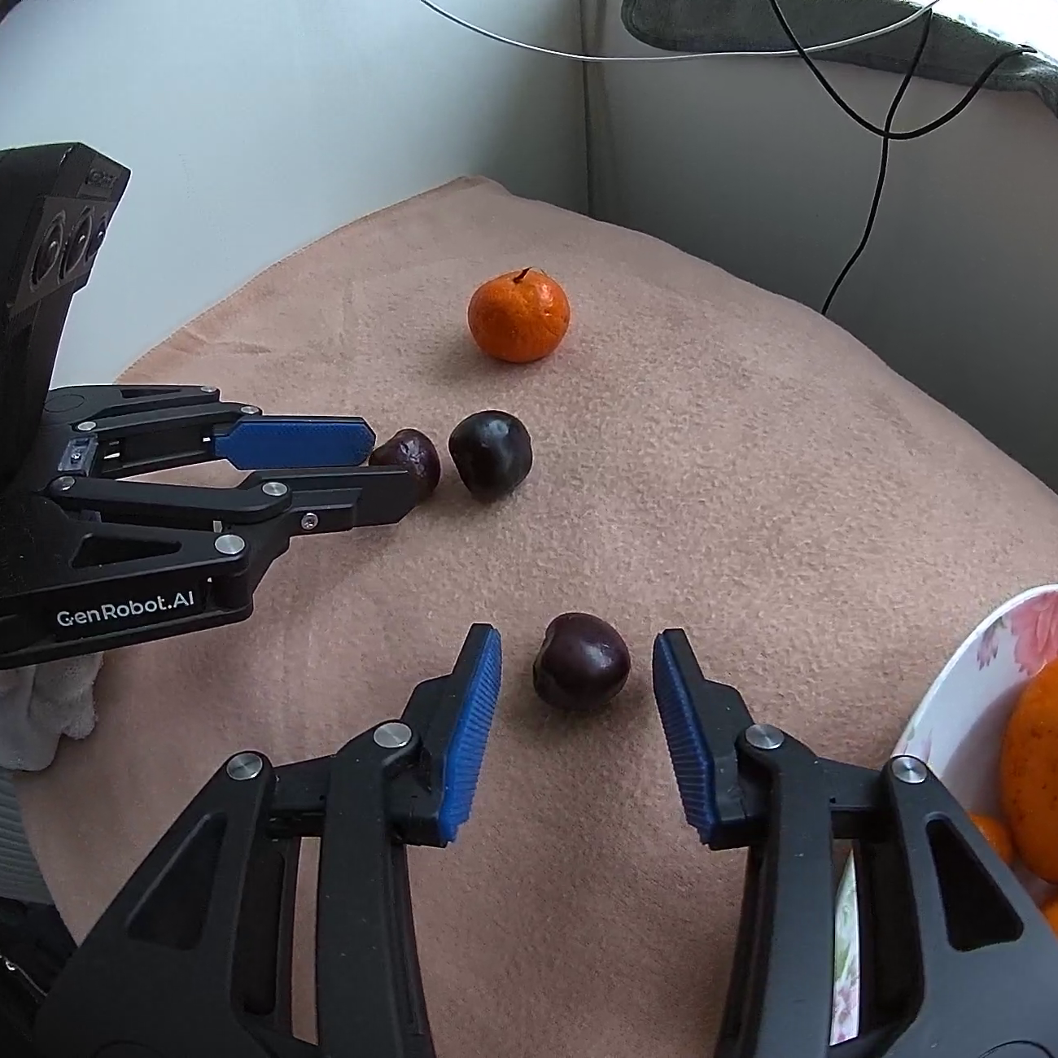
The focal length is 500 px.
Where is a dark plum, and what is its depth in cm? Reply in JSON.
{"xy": [583, 662], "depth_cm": 11.5}
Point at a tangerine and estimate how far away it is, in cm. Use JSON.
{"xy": [520, 313], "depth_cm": 17.8}
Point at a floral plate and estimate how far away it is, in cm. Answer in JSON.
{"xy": [955, 729], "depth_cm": 9.2}
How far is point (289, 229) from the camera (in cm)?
25.1
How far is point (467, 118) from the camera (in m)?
0.29
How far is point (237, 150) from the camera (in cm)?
18.6
